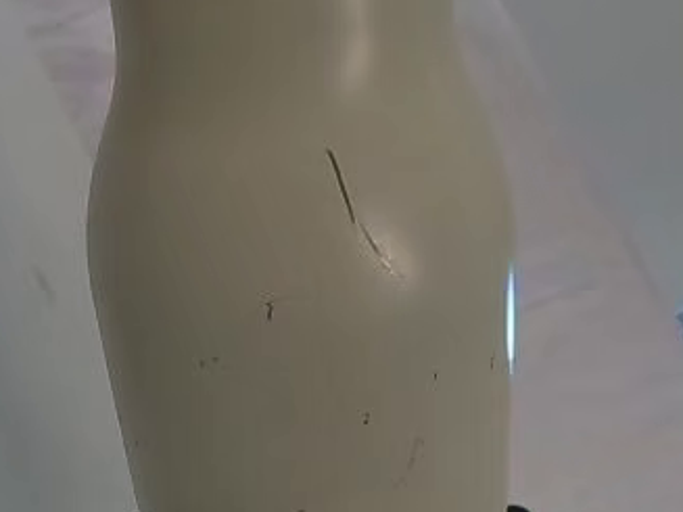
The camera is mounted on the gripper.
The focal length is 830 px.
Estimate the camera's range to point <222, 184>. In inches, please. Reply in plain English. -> Relative to the camera, point <222, 184> sits at a depth of 4.1 inches.
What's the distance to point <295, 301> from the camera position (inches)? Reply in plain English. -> The distance between the lens and point <295, 301> is 4.2 inches.
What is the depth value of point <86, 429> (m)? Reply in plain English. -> Measured from the camera, point <86, 429> is 0.346 meters away.
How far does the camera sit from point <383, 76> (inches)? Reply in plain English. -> Point <383, 76> sits 4.2 inches from the camera.
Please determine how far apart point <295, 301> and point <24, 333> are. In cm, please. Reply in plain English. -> Going straight from point <295, 301> to point <24, 333> covers 26.1 centimeters.
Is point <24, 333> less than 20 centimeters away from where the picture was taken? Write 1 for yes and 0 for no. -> 0
